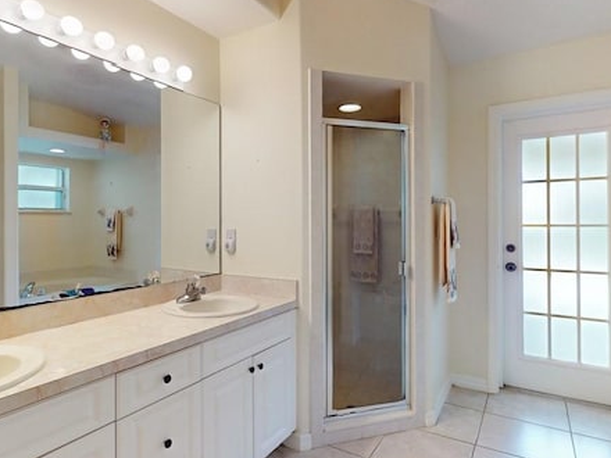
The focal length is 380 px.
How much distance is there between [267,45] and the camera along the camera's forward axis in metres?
2.12

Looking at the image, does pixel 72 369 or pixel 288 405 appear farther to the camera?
pixel 288 405

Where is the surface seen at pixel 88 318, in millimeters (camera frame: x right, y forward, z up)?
(-958, 1600, -391)

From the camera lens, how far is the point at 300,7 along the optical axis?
2022 mm

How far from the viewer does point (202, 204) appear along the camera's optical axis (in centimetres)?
224

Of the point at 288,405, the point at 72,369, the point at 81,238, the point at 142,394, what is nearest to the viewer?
the point at 72,369

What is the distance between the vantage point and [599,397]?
280 centimetres

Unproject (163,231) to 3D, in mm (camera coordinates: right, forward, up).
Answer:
(-797, 2039, -9)

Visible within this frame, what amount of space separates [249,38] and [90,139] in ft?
3.60

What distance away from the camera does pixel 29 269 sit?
1443mm

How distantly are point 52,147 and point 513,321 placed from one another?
125 inches

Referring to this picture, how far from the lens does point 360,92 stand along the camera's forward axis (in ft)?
8.20

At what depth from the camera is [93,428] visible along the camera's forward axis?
110 cm

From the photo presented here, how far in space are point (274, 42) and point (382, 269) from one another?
1535 millimetres

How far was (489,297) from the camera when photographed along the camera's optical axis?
116 inches

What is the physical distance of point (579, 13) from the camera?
2.35 meters

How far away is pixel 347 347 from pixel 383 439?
1.72ft

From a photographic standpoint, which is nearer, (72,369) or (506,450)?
(72,369)

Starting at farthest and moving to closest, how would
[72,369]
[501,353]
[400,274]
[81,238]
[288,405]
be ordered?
1. [501,353]
2. [400,274]
3. [288,405]
4. [81,238]
5. [72,369]

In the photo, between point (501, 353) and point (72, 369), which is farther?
point (501, 353)

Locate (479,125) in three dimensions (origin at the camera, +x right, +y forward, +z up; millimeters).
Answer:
(1286, 2932, 781)

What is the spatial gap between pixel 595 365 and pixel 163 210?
3.02m

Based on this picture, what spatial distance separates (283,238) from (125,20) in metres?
1.36
